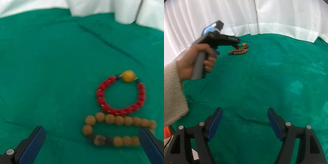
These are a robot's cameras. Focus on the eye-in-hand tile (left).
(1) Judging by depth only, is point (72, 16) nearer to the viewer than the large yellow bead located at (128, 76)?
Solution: no
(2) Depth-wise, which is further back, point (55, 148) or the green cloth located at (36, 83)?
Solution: I think the green cloth located at (36, 83).
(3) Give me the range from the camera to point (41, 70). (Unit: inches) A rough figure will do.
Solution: It's roughly 7in from the lens.
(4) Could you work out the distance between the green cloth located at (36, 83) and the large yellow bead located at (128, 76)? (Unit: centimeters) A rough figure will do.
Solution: I'd say 13cm.
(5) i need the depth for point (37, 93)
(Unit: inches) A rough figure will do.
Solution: The camera is 6in from point (37, 93).
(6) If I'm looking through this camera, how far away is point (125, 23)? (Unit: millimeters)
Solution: Close to 271mm.
